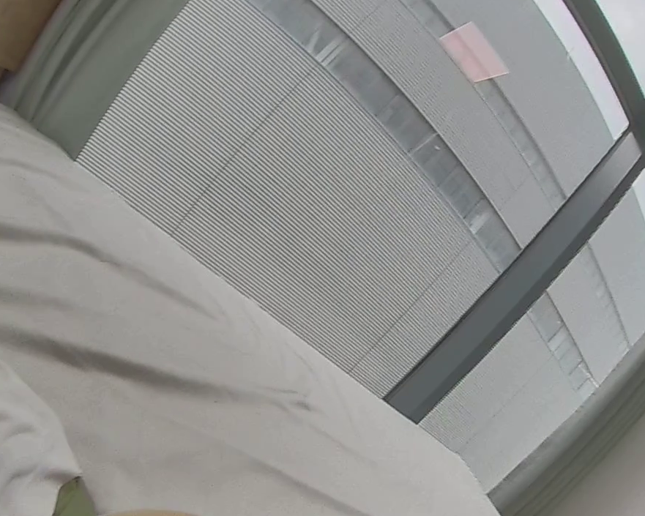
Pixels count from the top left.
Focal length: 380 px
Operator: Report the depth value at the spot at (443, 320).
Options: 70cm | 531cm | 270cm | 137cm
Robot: 137cm
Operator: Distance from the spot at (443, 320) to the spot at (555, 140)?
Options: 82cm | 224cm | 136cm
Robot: 82cm
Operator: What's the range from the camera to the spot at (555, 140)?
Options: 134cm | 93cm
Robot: 134cm
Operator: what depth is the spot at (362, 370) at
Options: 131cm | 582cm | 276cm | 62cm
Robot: 131cm
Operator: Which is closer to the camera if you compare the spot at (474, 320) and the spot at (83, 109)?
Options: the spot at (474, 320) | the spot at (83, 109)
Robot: the spot at (83, 109)
